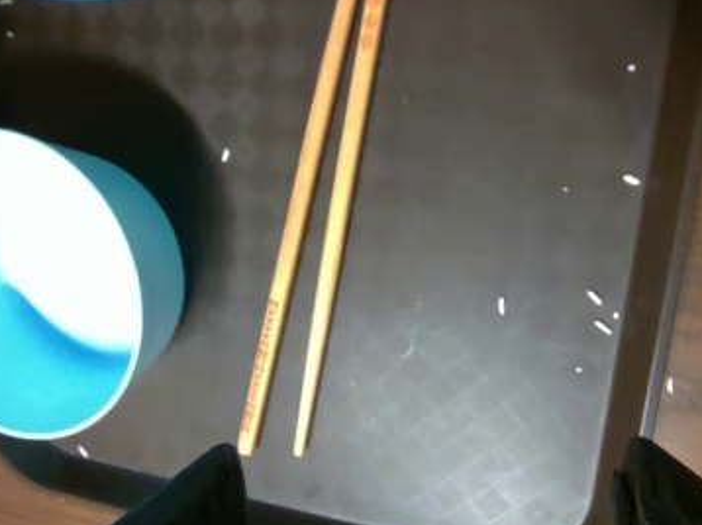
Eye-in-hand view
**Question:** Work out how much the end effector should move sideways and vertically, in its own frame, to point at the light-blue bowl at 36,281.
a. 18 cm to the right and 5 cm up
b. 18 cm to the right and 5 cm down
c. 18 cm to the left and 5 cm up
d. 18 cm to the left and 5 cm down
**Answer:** d

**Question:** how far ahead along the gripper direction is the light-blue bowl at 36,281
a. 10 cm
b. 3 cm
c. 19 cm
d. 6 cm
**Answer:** c

